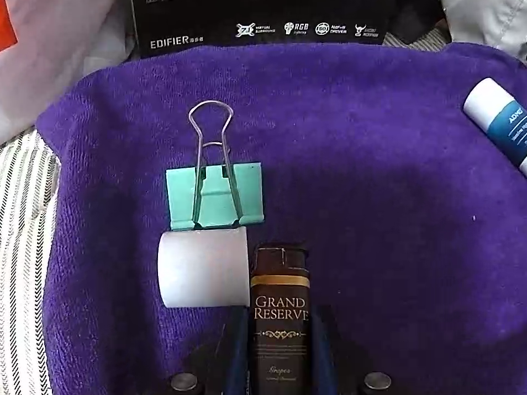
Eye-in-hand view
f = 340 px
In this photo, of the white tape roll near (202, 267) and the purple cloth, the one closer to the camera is the white tape roll.
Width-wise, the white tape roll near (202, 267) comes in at 0.03 m.
